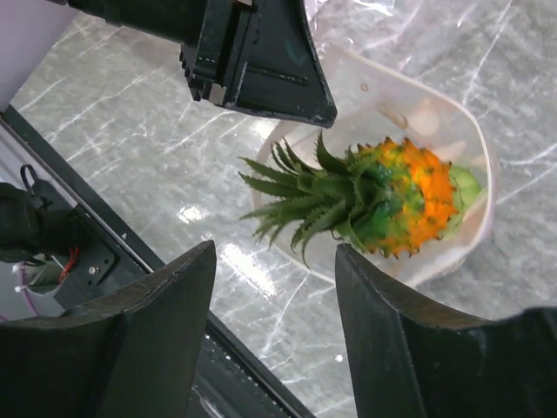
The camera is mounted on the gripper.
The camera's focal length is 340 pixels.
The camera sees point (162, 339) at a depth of 3 inches.
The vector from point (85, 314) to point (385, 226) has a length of 8 inches.
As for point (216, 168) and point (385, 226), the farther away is point (216, 168).
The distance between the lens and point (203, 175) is 19 inches.
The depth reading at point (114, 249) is 20 inches.
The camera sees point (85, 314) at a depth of 3 inches.
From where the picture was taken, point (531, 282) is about 15 inches away.
